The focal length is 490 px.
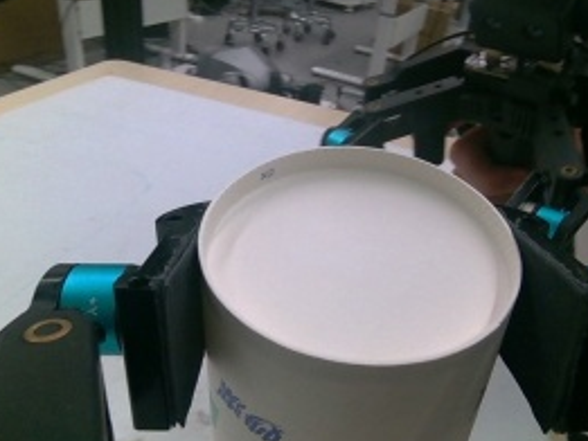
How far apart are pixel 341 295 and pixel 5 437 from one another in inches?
1.91

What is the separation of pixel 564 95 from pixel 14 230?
33.7 centimetres

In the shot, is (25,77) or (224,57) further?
(25,77)

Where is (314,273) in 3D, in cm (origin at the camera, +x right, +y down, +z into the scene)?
(0.3, 0.9, 8.3)

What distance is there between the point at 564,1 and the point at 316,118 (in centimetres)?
40.0

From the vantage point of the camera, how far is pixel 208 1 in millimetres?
3728

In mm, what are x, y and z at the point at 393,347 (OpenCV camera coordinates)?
(15, 19, 72)

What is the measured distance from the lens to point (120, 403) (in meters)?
0.23

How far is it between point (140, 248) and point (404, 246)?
275 mm

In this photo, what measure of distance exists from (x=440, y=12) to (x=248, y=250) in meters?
3.49

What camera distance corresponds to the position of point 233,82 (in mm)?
1966

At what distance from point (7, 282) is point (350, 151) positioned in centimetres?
26.7

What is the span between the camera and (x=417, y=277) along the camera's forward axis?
0.271 ft

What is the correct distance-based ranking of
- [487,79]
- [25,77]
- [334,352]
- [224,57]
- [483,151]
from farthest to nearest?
[25,77] > [224,57] > [483,151] > [487,79] > [334,352]

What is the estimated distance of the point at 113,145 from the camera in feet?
1.49

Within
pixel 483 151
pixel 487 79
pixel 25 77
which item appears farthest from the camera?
pixel 25 77

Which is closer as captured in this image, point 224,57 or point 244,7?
point 224,57

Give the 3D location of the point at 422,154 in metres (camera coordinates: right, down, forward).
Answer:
(0.068, -0.035, 0.258)

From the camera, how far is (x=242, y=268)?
0.273 ft

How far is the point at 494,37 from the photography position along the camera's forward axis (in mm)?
219

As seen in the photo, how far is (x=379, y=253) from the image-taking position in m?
0.09

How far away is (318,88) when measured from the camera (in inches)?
81.66

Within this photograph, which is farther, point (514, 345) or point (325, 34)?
point (325, 34)
